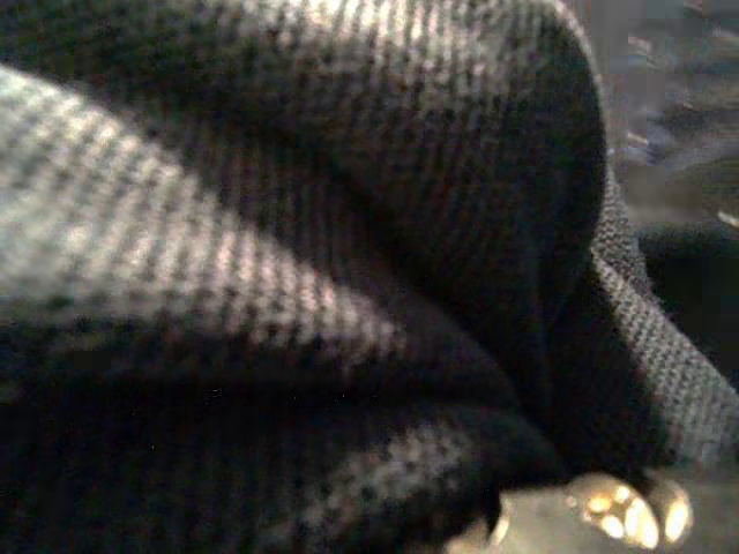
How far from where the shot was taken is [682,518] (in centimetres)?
6.4

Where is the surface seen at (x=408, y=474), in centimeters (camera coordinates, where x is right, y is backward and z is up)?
(0.5, -6.3, -2.8)

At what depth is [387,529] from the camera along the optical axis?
5.9 cm

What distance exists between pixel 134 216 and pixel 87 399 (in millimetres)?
24

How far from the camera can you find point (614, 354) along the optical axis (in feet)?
0.227

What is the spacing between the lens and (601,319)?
0.071 m

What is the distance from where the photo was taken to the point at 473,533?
0.064 m

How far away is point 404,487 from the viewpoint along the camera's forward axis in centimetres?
6.2

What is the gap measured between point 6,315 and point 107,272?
0.036 feet

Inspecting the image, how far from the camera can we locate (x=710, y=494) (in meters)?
0.067

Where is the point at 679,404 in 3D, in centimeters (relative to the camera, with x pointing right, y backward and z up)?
(4.5, -6.7, -2.0)

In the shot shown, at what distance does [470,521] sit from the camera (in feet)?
0.211

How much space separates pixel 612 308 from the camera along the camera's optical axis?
0.235 feet

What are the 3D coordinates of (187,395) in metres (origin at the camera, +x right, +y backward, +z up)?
(-0.024, -0.061, -0.017)

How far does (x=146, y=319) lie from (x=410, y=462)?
1.55 inches

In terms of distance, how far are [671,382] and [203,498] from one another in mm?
67
